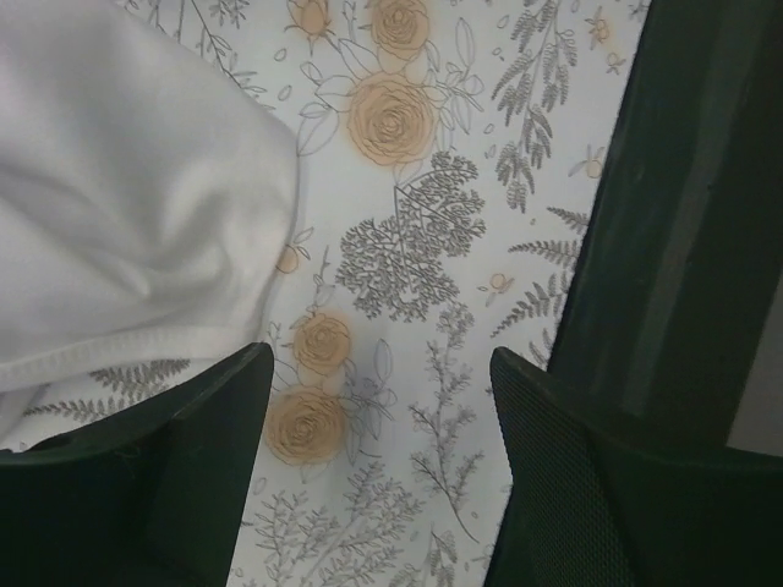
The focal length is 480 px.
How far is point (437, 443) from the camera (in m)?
0.242
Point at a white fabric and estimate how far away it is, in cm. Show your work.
Position in the image: (148, 188)
Edges: (148, 27), (148, 358)
Apparent size = 358 - 27 = 331 px
Actual size ≈ 13.0 cm
Depth = focal length × actual size / apparent size = 480 × 13.0 / 331 = 18.9 cm
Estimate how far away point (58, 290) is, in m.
0.143
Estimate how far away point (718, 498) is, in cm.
4.8
